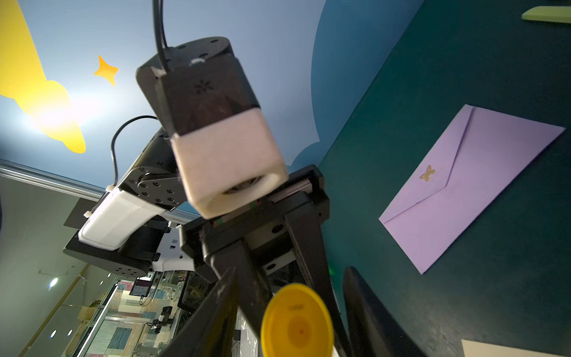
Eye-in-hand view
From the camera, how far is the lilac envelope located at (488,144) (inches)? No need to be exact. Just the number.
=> 10
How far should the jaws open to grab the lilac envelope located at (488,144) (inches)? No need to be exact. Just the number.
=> 4
